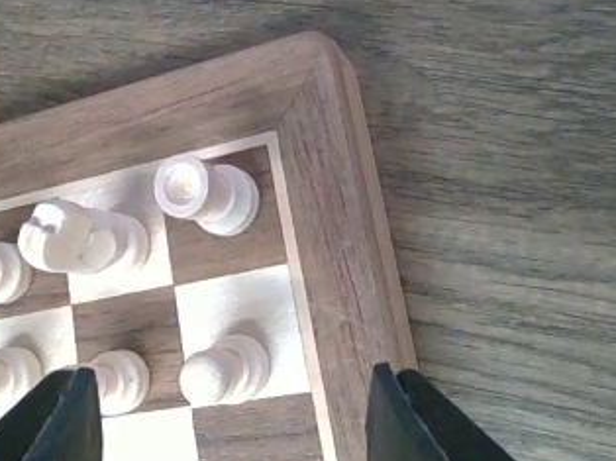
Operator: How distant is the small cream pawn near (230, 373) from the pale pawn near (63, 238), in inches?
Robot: It comes to 1.9 inches.
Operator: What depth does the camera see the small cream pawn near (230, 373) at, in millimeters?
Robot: I'd estimate 171 millimeters.
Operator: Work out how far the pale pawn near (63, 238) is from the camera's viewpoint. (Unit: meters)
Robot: Looks like 0.176 meters.
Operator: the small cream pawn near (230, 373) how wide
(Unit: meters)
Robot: My estimate is 0.014 meters.
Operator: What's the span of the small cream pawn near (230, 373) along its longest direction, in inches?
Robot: 0.9 inches or so.
